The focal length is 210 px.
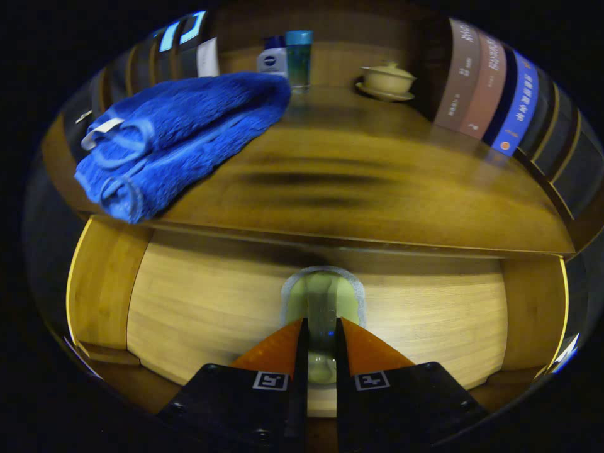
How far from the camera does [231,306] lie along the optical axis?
17.6cm

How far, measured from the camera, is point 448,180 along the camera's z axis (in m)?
0.112

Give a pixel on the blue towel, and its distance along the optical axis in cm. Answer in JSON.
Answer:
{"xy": [180, 135], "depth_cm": 9.5}

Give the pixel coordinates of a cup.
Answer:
[323,302]

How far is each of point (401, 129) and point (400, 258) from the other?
0.482 feet

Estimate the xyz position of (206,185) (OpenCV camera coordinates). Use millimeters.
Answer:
(-60, -29, 116)

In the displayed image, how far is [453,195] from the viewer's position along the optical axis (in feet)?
0.340

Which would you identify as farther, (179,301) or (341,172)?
(179,301)

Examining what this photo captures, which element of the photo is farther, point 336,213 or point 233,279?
point 233,279

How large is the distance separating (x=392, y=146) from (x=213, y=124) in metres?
0.132

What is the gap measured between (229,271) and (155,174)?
13.6 cm

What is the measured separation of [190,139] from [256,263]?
14.2cm

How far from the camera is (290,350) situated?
0.294 ft

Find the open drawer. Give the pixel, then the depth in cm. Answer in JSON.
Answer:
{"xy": [199, 302], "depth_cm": 17.8}

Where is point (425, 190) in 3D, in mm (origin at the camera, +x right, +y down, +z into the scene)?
(73, -26, 106)

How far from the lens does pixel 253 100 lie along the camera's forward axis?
13.2 cm

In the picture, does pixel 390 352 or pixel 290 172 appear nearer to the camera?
pixel 390 352

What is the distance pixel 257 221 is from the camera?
0.098m

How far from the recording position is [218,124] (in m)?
0.118

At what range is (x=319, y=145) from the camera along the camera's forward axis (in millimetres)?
136
